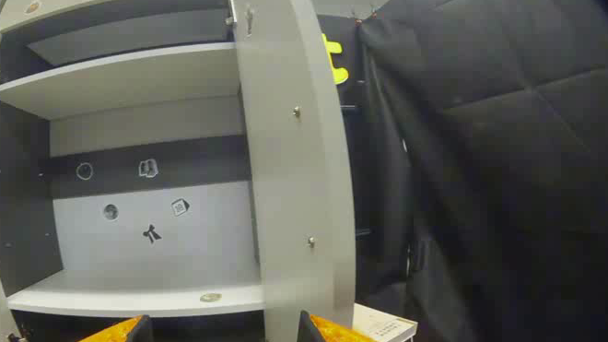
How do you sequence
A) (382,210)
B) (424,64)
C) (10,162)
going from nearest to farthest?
(10,162) → (424,64) → (382,210)

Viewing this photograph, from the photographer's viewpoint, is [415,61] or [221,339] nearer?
[221,339]

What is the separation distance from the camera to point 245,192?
673 millimetres

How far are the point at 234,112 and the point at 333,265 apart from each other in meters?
0.597

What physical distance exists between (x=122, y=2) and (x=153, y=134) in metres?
0.362

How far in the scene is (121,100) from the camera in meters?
0.552

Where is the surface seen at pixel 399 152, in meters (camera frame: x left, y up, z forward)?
(-0.377, 0.085, 1.105)

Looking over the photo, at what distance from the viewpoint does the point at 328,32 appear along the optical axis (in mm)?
1158

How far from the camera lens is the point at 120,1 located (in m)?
0.397

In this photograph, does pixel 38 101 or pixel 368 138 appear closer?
pixel 38 101

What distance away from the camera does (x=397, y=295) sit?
1.013 meters

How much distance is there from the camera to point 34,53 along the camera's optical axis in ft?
1.381

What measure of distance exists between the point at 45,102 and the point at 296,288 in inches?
25.07

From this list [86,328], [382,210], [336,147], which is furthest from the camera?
[382,210]

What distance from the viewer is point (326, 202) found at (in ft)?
0.552

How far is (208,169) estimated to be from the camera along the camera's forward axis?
652 millimetres

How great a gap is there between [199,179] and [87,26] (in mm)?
491

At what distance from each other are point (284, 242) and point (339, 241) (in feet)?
0.388

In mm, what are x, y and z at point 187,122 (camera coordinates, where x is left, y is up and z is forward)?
(270, 136, 647)

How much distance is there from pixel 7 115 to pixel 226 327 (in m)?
0.748

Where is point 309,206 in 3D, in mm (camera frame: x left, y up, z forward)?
(-4, -27, 196)

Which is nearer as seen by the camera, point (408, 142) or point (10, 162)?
point (10, 162)

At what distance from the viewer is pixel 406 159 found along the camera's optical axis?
1.100 meters
